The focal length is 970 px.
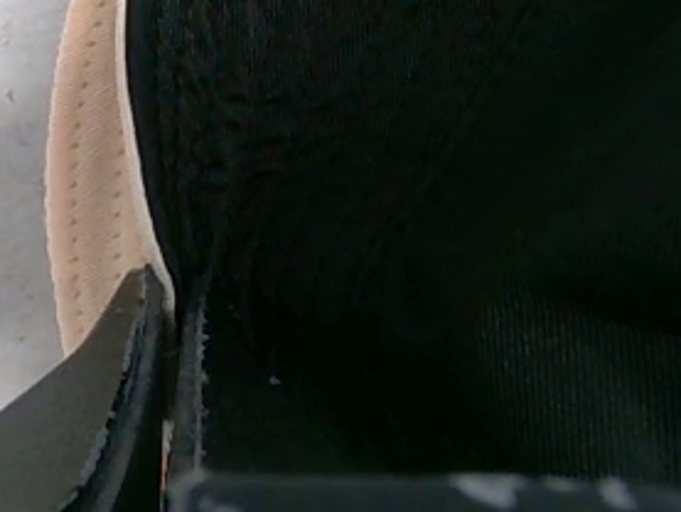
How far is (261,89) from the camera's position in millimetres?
160

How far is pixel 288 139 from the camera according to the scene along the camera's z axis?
0.164 meters

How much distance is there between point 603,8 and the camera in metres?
0.175

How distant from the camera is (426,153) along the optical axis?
17.4cm

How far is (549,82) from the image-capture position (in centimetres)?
17.6

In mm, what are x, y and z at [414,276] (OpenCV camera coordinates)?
(13, 3, 174)

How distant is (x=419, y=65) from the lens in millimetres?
172

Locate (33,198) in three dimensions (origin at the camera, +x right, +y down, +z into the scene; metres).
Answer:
(-0.077, -0.014, 0.237)

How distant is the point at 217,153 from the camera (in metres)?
0.153

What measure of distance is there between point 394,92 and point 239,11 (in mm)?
32

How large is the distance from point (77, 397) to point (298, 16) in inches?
3.58

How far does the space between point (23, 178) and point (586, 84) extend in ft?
0.447

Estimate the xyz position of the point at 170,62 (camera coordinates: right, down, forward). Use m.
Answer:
(-0.026, -0.030, 0.148)

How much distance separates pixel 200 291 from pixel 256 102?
0.042 meters

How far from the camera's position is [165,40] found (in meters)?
0.147

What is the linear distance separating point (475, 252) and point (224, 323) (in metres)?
0.066

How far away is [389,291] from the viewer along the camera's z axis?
0.570 feet
